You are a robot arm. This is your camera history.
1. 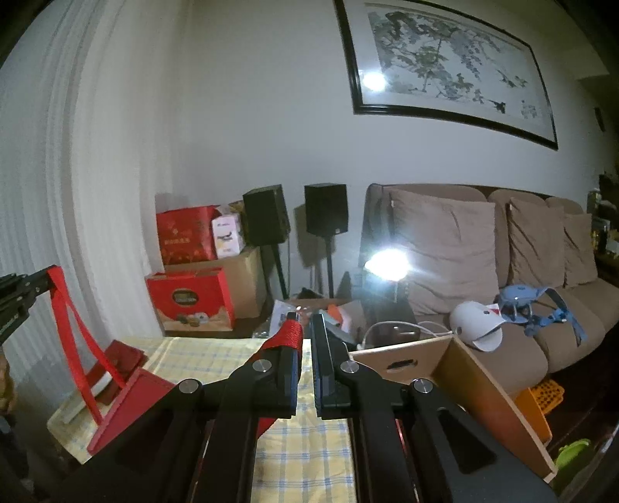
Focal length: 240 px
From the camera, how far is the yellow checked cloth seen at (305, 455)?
~0.239 m.
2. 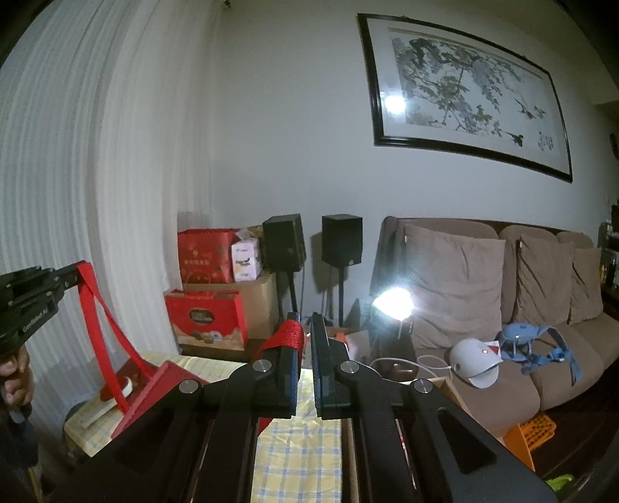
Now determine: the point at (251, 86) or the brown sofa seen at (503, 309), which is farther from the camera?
The point at (251, 86).
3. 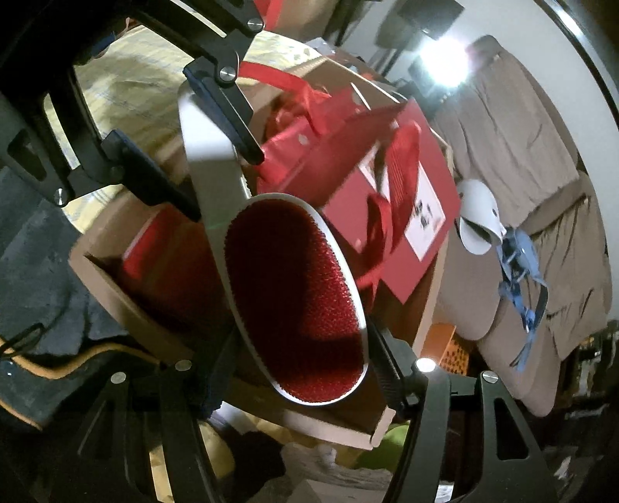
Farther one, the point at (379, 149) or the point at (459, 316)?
The point at (459, 316).
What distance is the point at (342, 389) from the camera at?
~0.105 m.
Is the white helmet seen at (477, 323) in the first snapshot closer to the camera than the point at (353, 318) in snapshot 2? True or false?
True.
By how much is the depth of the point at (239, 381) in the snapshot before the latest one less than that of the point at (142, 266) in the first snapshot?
0.641 m.
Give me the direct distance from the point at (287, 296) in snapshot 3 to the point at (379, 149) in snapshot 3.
~0.106 m.
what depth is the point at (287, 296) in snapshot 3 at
~0.104 m.
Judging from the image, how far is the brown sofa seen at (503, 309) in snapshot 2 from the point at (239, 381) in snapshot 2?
~1.316 m.
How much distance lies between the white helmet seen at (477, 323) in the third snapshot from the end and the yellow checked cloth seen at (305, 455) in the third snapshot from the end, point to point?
~0.671 m.
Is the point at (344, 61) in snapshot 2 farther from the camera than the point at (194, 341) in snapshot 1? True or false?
True.
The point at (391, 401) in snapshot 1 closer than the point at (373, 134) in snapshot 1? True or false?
True.
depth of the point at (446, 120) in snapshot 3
~0.569 m.
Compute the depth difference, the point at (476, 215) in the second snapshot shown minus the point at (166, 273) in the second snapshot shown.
~0.173 m.
